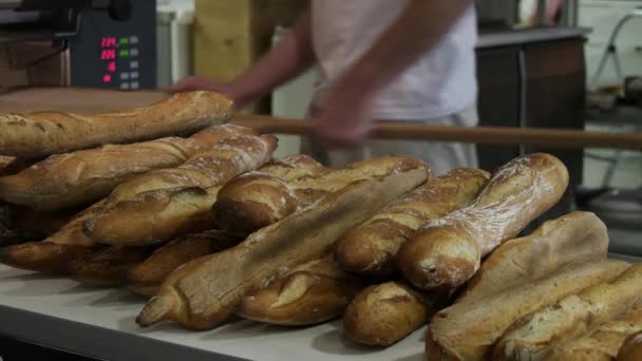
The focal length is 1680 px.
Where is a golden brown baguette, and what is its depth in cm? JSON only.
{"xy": [271, 251], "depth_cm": 240.0}
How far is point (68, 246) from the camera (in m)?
2.552
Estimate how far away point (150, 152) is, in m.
2.675
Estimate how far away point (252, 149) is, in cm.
272.5
